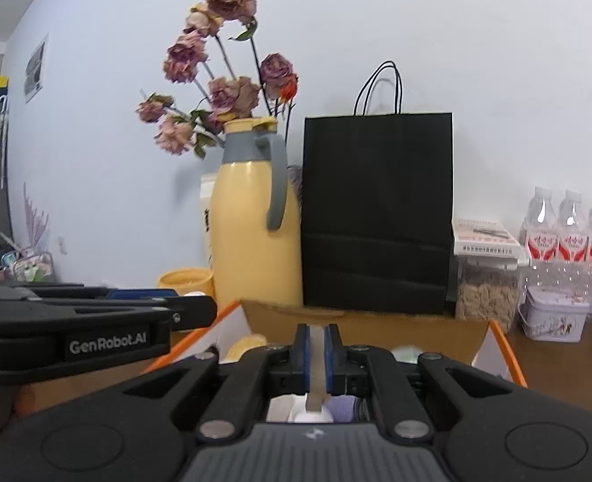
[request] So how far away from us is the spot at pixel (160, 18) in this picture? A rough figure will do.
[reply] 77 centimeters
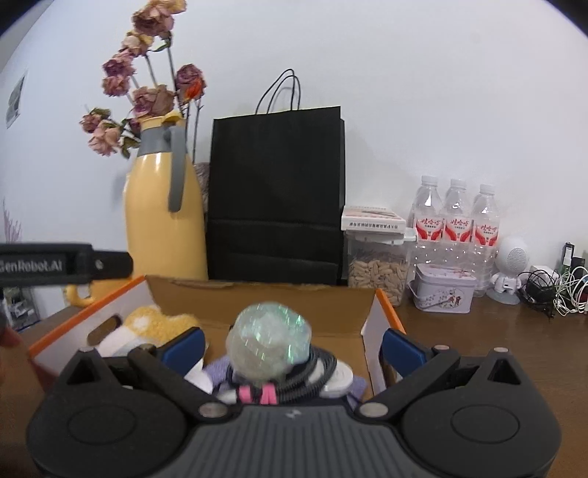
[request] So how far away from us is the spot at pixel (323, 83) in this picture? A rough figure will do.
[reply] 48 centimeters
